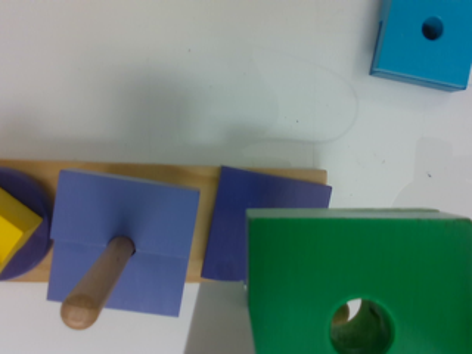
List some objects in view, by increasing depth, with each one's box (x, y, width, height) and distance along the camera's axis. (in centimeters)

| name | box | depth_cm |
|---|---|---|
| purple block | [47, 170, 152, 146] | 25.0 |
| blue block | [47, 242, 140, 75] | 26.6 |
| yellow block | [0, 189, 43, 84] | 27.6 |
| purple block | [0, 168, 52, 112] | 29.8 |
| purple block | [202, 167, 130, 115] | 30.6 |
| blue block | [370, 0, 102, 91] | 32.4 |
| wooden peg board | [0, 159, 327, 123] | 32.5 |

